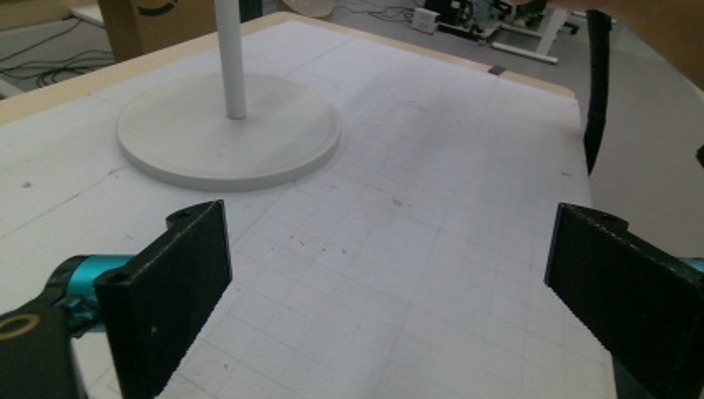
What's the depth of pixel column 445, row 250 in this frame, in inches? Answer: Approx. 10.7 inches
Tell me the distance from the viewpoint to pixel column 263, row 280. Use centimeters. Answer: Approx. 23.1 centimeters
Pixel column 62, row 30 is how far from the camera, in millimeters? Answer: Approx. 2000 millimeters
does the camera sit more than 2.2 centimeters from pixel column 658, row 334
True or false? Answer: True
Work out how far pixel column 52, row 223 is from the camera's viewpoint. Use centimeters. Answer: Approx. 24.2 centimeters
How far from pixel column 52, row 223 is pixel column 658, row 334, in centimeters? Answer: Approx. 31.3 centimeters
